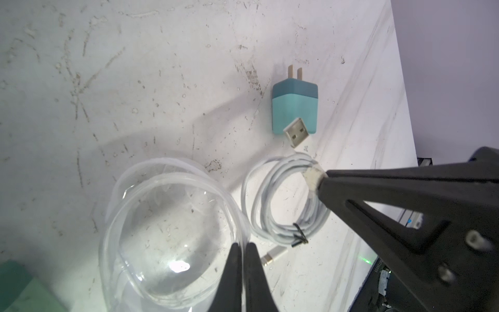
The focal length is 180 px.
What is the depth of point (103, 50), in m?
0.109
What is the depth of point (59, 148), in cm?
9.9
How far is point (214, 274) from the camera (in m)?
0.147
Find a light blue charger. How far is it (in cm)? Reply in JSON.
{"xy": [295, 93], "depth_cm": 15.6}
